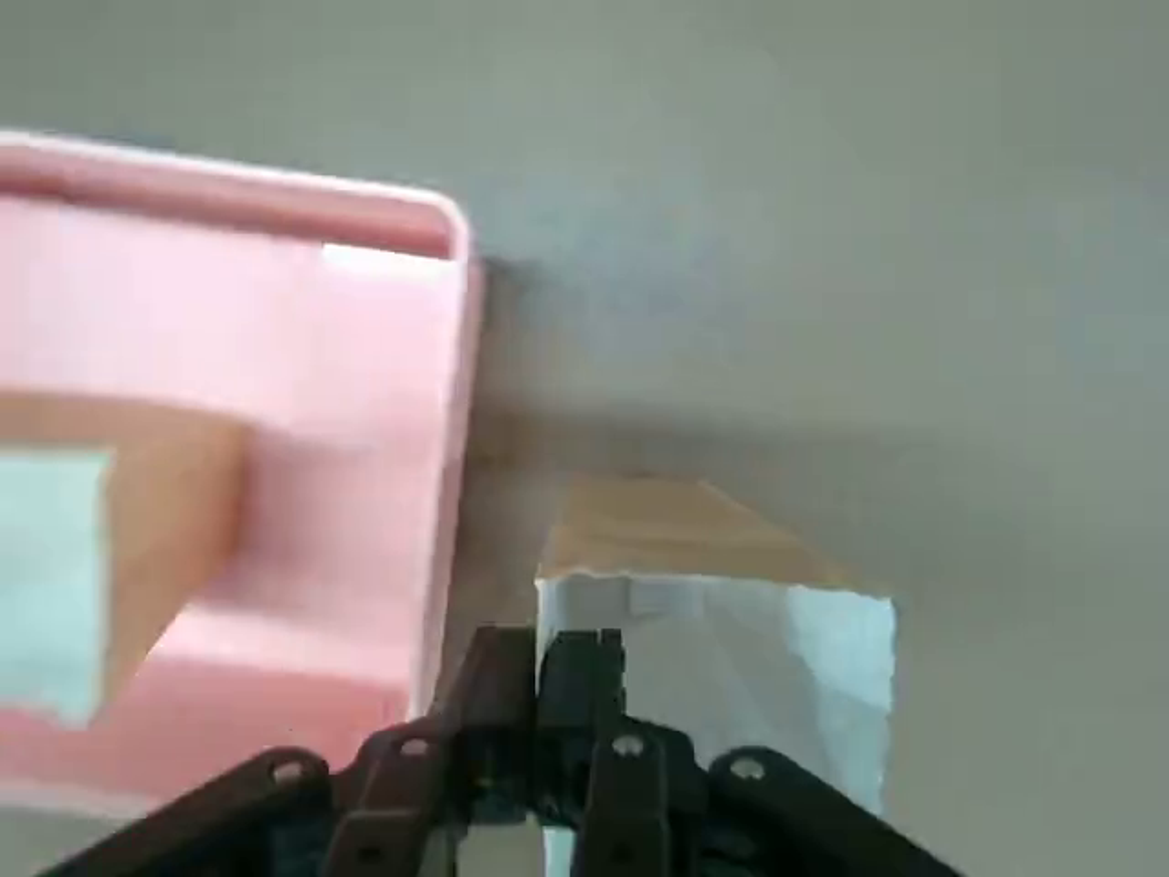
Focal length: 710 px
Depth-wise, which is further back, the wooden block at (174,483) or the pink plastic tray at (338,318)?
The pink plastic tray.
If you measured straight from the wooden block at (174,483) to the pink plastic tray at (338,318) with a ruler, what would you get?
About 10.9 cm.
